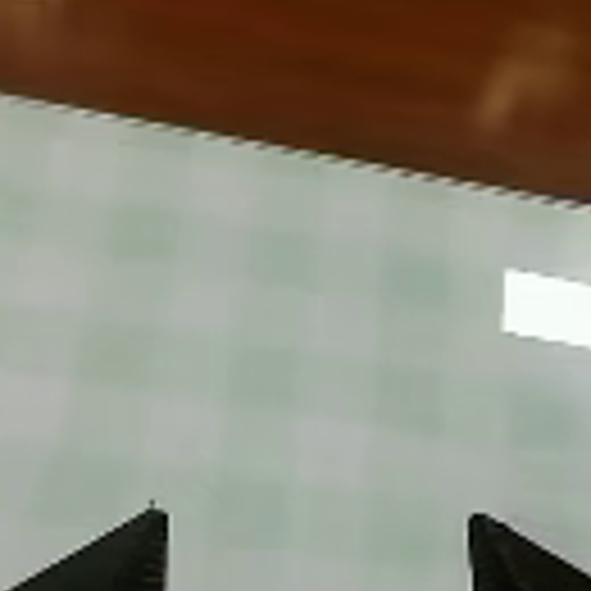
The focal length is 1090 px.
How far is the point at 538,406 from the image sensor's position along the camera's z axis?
0.590m

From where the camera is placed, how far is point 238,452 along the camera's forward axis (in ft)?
1.770

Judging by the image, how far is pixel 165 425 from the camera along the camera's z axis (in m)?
0.539

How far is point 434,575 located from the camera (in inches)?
20.69

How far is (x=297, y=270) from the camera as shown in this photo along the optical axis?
60.6 cm

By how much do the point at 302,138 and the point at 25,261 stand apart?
0.590 feet

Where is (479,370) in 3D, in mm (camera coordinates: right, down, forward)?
(101, 41, 594)

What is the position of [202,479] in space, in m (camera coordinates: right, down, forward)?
(-0.045, 0.089, 0.528)

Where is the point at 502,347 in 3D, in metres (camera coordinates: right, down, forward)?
(0.115, 0.029, 0.605)

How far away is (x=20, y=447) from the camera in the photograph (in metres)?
0.518

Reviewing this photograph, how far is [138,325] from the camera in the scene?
568 millimetres

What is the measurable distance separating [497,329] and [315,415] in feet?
0.402

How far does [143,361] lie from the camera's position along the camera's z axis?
21.92 inches

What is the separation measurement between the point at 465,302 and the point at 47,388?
0.771ft

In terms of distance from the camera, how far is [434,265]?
626 millimetres

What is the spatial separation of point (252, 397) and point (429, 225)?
16.1 centimetres

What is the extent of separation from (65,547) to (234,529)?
0.078 meters

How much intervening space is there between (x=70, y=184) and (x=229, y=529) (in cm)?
21.5
